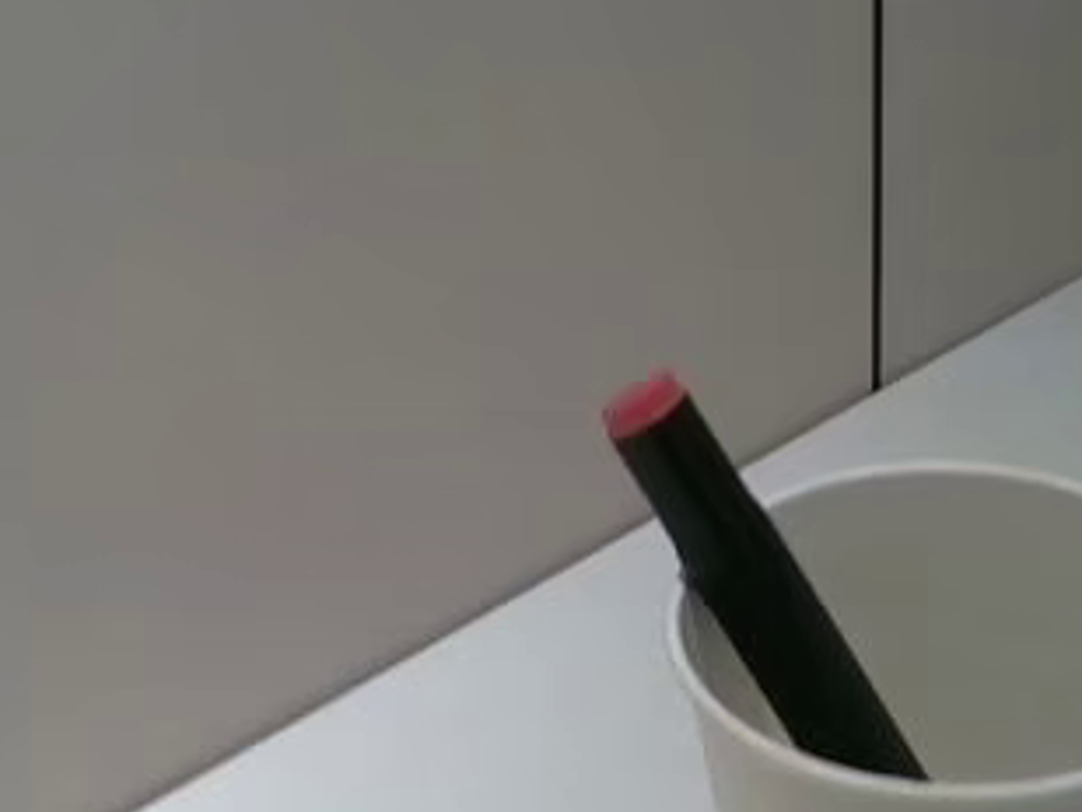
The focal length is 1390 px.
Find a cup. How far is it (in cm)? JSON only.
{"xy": [1045, 635], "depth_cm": 25.9}
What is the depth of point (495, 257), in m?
0.38
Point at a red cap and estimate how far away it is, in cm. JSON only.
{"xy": [639, 407], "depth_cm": 22.6}
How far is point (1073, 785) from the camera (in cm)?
18.9
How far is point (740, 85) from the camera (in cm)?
41.2
